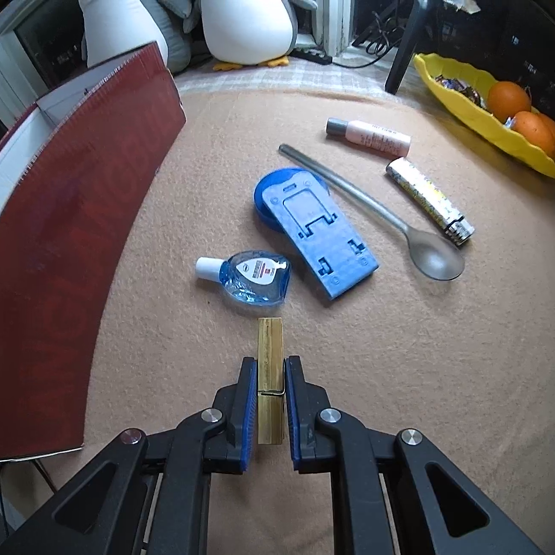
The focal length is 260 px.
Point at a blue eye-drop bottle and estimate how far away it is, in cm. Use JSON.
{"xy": [253, 278], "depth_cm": 14.0}
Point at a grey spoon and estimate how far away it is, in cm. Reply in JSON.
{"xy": [436, 257], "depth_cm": 14.2}
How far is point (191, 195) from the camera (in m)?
0.18
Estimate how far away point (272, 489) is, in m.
0.12
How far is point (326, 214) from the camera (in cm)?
15.0
